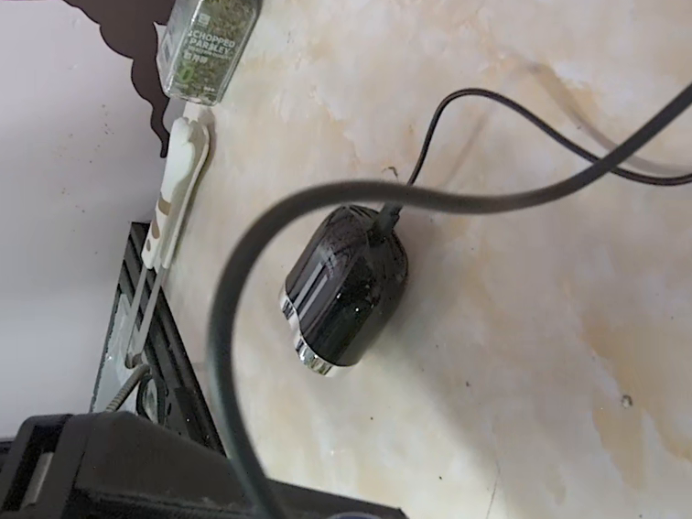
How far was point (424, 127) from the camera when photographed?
0.903 feet

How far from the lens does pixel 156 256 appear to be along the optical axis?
0.514 metres

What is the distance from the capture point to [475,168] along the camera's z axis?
0.248m

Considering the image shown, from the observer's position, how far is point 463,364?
0.806 ft

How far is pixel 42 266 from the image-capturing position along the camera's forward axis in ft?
2.052

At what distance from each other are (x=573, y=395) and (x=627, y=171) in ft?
0.229

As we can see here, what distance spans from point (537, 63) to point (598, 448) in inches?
5.01

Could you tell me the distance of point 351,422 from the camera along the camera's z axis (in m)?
0.306

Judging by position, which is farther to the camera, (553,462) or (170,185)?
(170,185)

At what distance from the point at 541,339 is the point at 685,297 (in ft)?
0.168

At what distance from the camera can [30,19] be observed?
511 mm

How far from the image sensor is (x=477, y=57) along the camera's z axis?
251 mm

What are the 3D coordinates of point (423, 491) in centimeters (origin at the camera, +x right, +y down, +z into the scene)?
(3.3, 9.2, 25.9)

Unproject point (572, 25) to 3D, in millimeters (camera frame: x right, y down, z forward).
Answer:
(78, -75, 214)

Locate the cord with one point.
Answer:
(229, 317)

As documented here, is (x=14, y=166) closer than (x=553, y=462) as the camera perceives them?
No

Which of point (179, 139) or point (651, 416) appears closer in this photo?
point (651, 416)

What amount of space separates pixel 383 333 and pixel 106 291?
0.473 m
